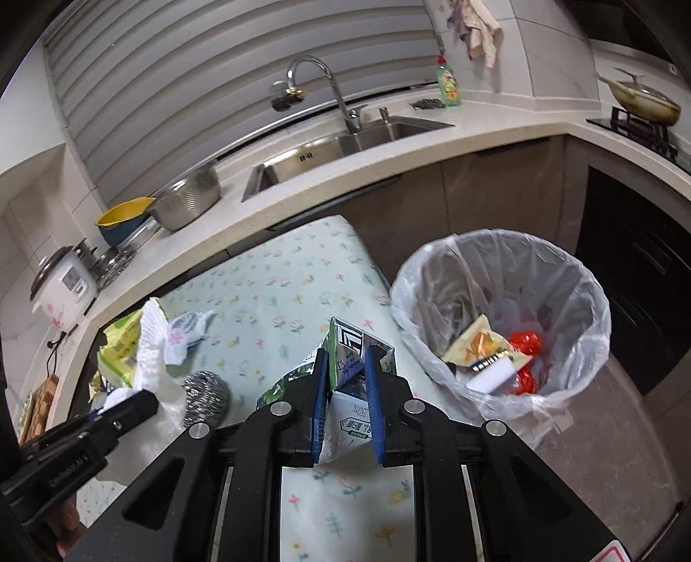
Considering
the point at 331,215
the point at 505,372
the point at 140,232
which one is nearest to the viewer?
the point at 505,372

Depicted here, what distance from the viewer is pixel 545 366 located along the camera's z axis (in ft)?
1.097

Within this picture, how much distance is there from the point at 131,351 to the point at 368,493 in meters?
0.419

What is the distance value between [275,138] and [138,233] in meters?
0.636

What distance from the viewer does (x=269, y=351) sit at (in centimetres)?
30.7

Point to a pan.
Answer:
(639, 104)

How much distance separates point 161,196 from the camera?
69.1 cm

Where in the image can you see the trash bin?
[579,277]

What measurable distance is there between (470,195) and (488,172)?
82 mm

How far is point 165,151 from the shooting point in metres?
0.802

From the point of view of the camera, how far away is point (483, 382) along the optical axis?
304 millimetres

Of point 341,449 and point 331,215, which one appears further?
point 331,215

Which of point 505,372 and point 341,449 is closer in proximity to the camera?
point 341,449

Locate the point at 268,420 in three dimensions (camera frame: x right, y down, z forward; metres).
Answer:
(-0.023, 0.037, 0.068)

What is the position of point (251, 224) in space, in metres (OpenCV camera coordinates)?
(-0.192, -0.132, 0.501)

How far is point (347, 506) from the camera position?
0.522 ft

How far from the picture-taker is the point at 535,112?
569 millimetres

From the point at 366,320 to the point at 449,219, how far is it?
461 mm

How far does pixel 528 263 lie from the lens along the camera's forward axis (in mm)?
315
